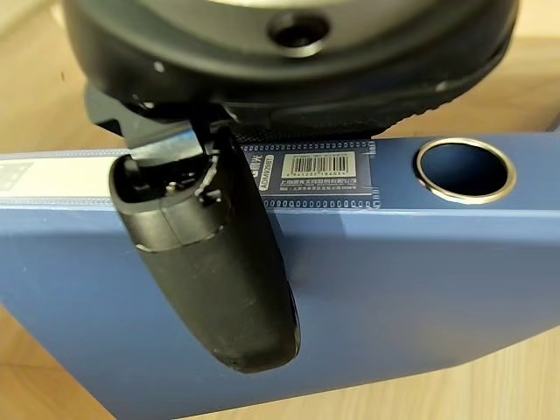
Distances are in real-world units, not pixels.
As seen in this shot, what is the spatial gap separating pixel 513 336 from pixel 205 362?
0.500ft

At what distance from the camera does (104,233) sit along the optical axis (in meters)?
0.09

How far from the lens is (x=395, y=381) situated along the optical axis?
160 millimetres

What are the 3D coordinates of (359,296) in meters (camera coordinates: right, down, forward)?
(0.031, 0.030, 0.105)

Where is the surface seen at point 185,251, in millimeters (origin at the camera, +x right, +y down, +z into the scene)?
(-20, 7, 58)

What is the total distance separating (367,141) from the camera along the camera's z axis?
3.57 inches

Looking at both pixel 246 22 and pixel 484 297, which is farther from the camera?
pixel 484 297

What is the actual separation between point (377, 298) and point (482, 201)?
51 mm

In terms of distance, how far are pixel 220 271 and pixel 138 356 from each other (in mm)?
126

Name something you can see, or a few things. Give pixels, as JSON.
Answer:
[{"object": "blue folder", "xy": [420, 290]}]

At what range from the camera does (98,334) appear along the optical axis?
0.14 metres

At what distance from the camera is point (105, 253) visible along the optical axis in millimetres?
100

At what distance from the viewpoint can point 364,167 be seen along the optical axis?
0.282 feet

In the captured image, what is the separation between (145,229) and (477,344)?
0.502 ft

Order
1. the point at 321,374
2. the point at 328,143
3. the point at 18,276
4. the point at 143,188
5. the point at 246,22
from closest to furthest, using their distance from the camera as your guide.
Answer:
1. the point at 246,22
2. the point at 143,188
3. the point at 328,143
4. the point at 18,276
5. the point at 321,374

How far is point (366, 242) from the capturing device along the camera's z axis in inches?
3.38

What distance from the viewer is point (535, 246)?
8.3 centimetres

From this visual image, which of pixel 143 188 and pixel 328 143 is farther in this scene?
pixel 328 143
